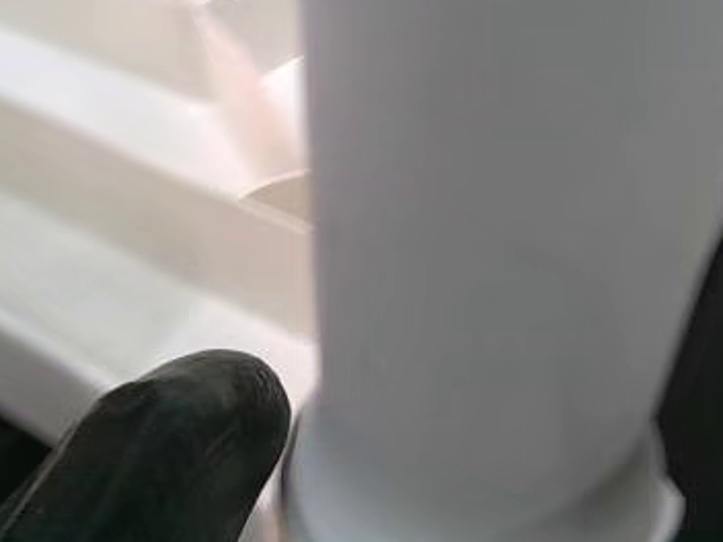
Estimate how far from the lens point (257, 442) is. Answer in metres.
0.082 metres

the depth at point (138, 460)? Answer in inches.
2.7 inches

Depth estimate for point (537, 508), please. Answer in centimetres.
8.1 centimetres

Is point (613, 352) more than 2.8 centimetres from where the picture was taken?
Yes

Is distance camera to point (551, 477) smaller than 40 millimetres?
No

